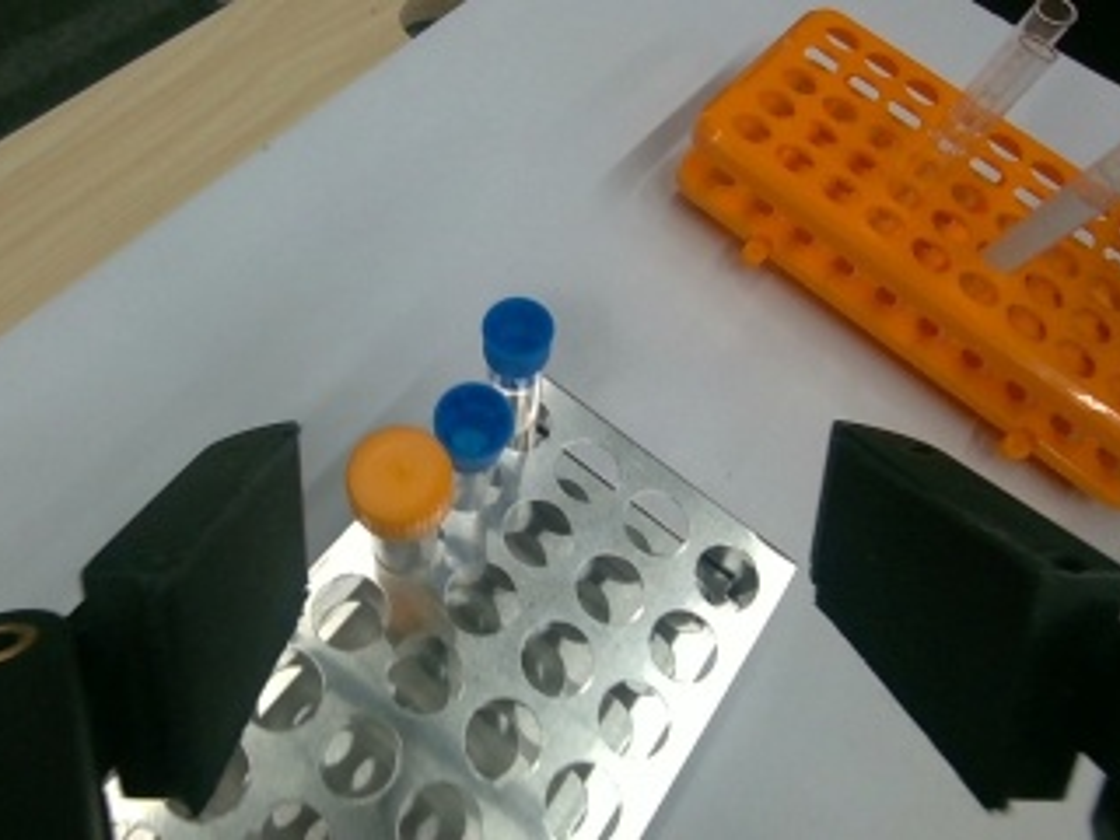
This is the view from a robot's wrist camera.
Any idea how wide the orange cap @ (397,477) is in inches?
0.8 inches
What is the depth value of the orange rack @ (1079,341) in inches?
11.8 inches
